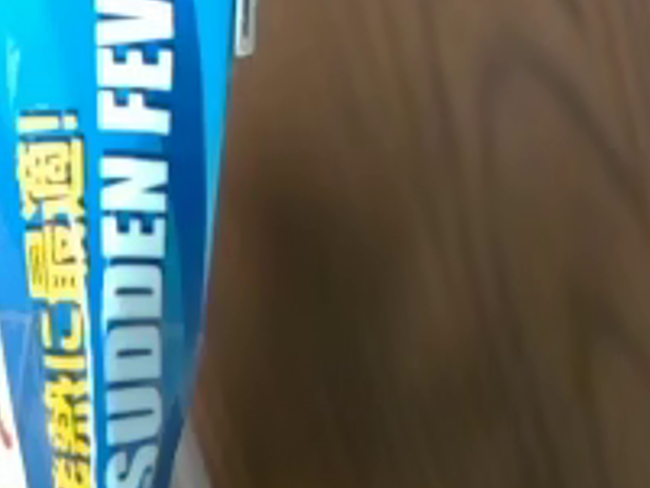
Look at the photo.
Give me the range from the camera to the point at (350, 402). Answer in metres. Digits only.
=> 0.391
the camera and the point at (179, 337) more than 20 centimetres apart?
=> no
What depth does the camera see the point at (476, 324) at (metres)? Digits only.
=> 0.419
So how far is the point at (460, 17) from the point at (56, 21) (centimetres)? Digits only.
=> 36.3
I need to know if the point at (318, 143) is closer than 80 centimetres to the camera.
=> yes
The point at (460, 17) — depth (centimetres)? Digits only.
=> 42.8
